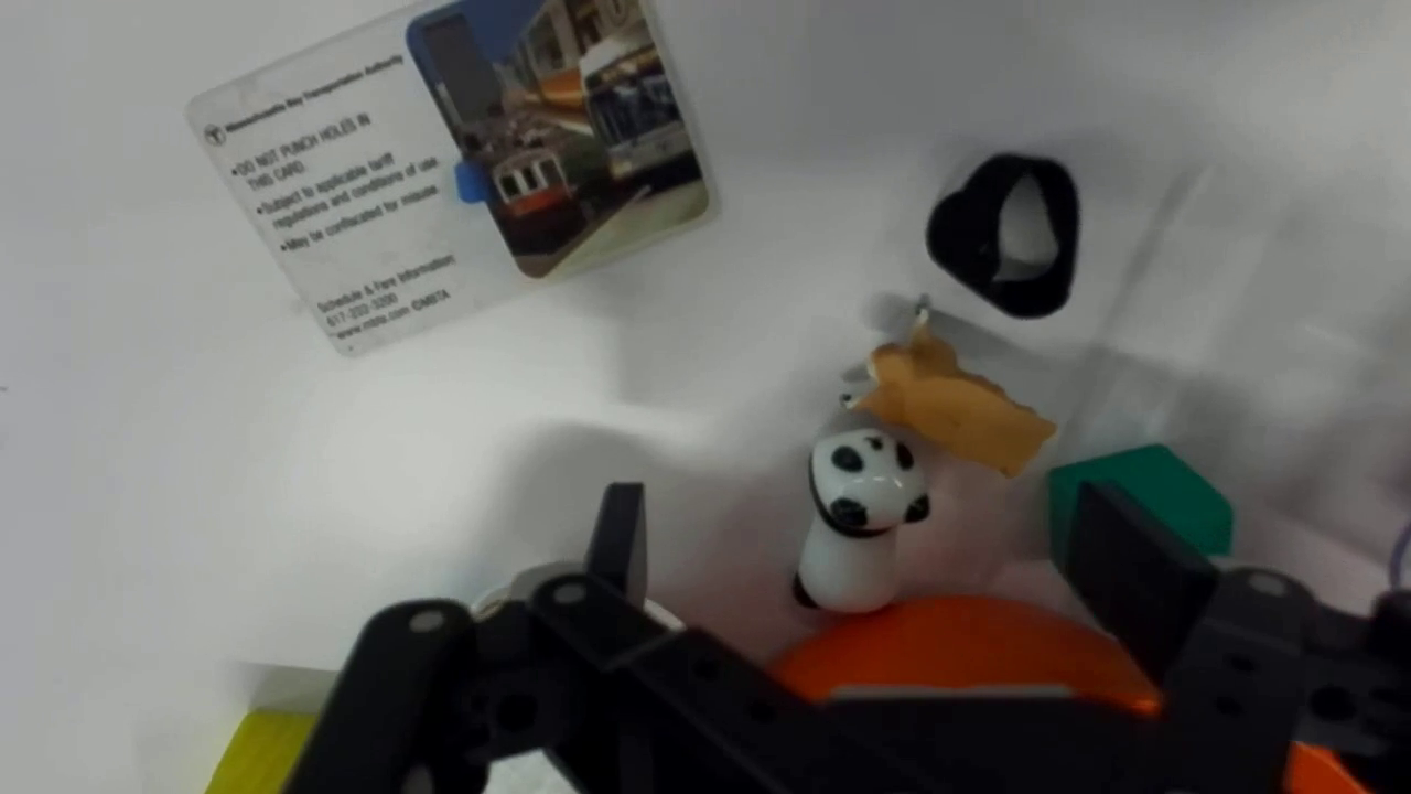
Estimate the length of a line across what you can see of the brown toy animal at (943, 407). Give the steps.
Real size ~ 4.3 cm
Opposite edges: (874, 351), (1021, 471)
Apparent size = sqrt((1021 - 874)**2 + (471 - 351)**2) = 190 px
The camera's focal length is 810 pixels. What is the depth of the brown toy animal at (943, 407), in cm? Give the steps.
Depth = focal length * real size / apparent size = 810 * 4.3 / 190 = 18.3 cm
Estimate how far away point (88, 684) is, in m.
0.21
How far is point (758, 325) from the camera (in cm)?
17.5
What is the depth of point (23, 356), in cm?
16.5
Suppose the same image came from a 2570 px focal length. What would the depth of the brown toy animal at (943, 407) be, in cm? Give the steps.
Depth = focal length * real size / apparent size = 2570 * 4.3 / 190 = 58.2 cm
